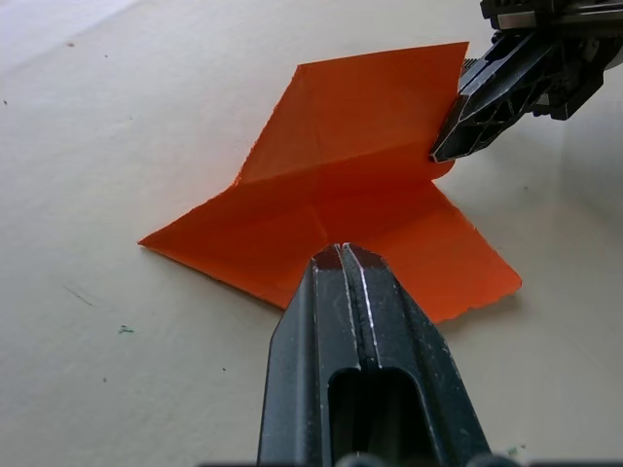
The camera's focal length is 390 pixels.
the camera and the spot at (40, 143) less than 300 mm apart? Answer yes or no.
Yes

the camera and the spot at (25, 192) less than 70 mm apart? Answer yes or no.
No

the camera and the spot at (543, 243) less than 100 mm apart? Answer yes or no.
No

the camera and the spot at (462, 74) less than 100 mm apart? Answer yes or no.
No

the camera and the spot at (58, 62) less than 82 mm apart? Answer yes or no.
No

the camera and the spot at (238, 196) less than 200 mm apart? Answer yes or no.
Yes

